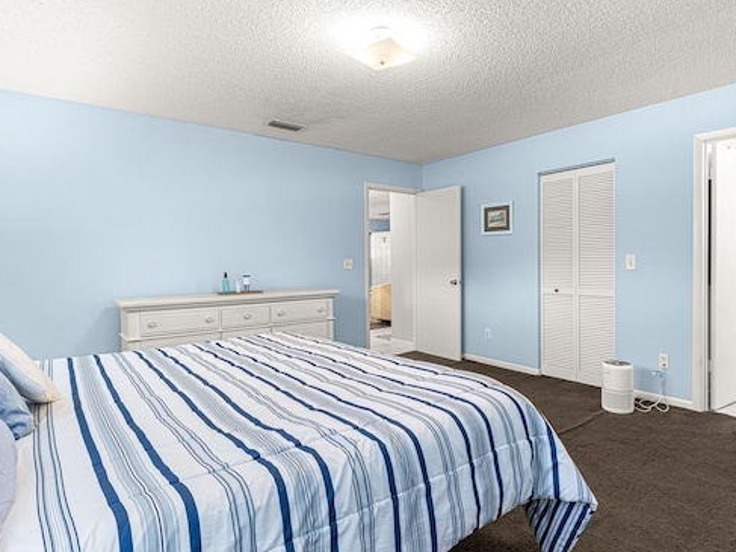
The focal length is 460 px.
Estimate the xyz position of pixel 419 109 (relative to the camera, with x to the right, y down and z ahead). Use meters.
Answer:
(0.42, -1.35, 3.70)

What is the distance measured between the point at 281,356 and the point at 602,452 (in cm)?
201

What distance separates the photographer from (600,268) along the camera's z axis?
4017 millimetres

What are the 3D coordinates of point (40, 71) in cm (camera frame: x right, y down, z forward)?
(-207, -130, 309)

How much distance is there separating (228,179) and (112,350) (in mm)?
1738

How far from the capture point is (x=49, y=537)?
920 mm

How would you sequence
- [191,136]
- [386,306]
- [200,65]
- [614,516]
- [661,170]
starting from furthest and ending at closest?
[386,306] > [191,136] > [661,170] > [200,65] > [614,516]

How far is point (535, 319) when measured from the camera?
181 inches

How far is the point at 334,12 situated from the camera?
2.28 metres

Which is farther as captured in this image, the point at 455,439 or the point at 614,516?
the point at 614,516

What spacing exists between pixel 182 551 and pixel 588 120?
13.9 feet

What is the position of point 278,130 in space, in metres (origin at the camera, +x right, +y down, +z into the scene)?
(-0.82, -1.36, 4.37)

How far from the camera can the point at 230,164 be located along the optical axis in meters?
4.38

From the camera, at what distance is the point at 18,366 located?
5.41 ft

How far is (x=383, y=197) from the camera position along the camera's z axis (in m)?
8.48

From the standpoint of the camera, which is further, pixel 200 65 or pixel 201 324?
pixel 201 324

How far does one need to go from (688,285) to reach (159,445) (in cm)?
369

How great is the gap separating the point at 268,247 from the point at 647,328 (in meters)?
3.49

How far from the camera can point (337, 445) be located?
1234mm

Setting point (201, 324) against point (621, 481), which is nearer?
point (621, 481)

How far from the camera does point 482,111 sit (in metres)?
3.71

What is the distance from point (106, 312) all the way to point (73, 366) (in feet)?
5.41

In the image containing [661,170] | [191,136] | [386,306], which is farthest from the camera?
[386,306]
